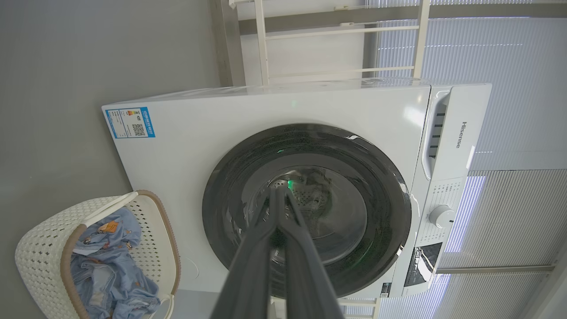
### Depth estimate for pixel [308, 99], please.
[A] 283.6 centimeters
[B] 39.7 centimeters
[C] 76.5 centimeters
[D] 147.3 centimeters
B

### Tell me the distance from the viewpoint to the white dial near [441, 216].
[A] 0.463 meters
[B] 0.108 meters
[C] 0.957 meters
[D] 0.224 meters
A

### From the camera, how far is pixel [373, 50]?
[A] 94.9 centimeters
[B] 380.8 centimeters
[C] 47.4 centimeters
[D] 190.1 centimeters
A

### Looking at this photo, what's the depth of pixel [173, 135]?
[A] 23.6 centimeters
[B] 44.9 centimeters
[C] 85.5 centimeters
B

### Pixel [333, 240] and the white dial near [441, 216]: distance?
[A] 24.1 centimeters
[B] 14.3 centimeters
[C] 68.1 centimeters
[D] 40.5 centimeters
A

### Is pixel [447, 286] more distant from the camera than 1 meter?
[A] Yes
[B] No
A

